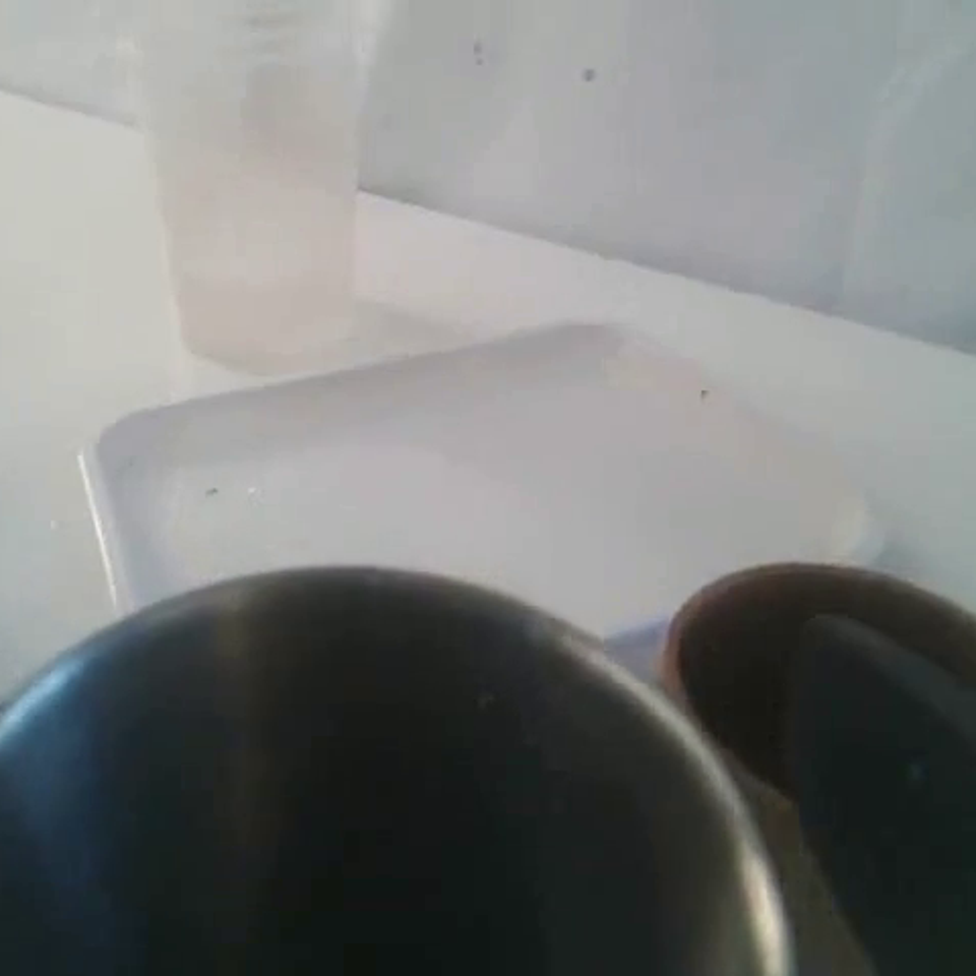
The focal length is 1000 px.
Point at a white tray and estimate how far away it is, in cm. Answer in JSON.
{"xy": [501, 470], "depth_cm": 37.1}
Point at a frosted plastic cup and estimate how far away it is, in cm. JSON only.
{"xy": [259, 181], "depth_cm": 42.4}
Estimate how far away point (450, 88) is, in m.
0.561
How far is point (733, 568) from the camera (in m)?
0.318
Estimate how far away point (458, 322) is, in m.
0.482
